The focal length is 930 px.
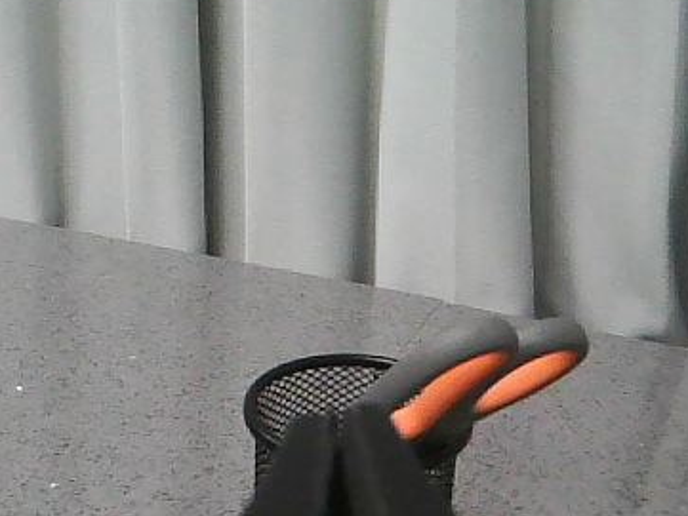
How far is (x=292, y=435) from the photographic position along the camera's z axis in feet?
0.345

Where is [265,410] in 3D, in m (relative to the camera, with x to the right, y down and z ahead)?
(-0.032, 0.062, 0.385)

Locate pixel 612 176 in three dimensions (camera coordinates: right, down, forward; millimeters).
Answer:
(204, -62, 707)

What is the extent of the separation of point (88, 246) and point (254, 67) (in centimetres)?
22.5

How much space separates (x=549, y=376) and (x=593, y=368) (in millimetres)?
347

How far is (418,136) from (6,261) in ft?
1.160

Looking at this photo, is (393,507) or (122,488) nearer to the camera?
(393,507)

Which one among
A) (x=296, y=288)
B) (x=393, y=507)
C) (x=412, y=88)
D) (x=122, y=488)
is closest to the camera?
(x=393, y=507)

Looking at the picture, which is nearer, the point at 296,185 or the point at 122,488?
the point at 122,488

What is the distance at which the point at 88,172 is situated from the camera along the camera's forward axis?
2.808 feet

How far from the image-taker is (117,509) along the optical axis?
0.459 meters

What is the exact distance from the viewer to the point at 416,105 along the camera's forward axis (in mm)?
707

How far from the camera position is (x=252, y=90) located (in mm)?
743

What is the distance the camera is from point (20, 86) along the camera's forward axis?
0.835 m

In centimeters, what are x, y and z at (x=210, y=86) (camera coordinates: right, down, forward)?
(-11.4, -14.7, 79.2)

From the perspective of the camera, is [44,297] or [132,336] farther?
[44,297]

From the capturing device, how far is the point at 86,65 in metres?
0.827

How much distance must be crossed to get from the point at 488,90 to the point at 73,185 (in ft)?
1.350

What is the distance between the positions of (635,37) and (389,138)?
195 mm

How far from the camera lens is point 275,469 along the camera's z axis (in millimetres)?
96

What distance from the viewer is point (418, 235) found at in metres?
0.739

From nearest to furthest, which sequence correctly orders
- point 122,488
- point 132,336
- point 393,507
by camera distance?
1. point 393,507
2. point 122,488
3. point 132,336

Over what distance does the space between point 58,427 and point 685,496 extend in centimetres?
34.3
